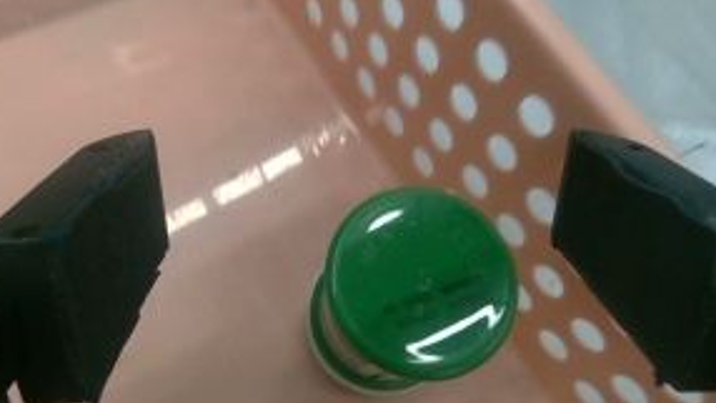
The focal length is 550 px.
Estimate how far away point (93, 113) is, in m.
0.172
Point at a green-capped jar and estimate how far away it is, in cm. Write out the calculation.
Position in the image: (416, 291)
Opposite edges: (386, 194), (430, 379)
Size in the image = √((430 − 386)² + (379 − 194)²) = 190 px
Real size ≈ 3.7 cm
Depth = focal length × real size ÷ size in the image = 550 × 3.7 ÷ 190 = 10.7 cm
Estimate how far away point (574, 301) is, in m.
0.126
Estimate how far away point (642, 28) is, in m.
0.211
